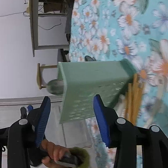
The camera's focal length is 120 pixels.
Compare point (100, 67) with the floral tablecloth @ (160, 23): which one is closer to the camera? The floral tablecloth @ (160, 23) is the nearer one.
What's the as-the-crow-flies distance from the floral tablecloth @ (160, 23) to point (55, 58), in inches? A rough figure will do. Close to 65 inches.
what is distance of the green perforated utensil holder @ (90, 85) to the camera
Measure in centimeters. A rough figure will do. The depth is 19 centimeters.
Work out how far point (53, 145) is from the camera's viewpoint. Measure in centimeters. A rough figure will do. Close to 31 centimeters.
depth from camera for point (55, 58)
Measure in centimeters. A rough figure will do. It's about 167 centimeters away.
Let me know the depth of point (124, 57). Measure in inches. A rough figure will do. I'd estimate 9 inches.
